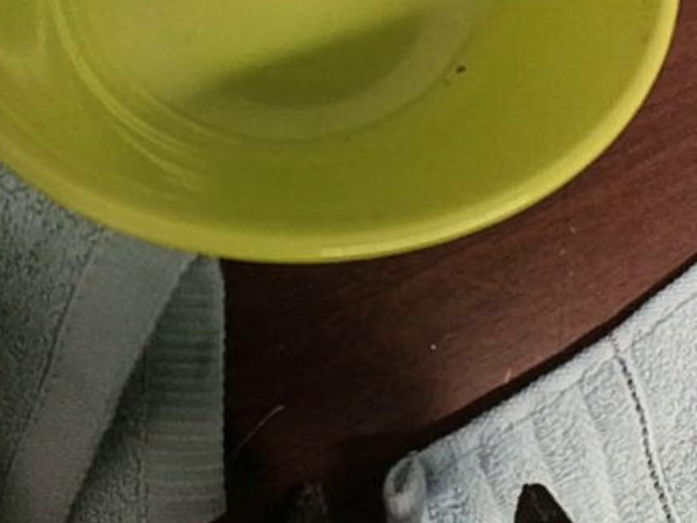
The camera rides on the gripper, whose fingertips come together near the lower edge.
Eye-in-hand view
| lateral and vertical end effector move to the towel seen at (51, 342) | 6.1 centimetres to the left, 3.7 centimetres up. |
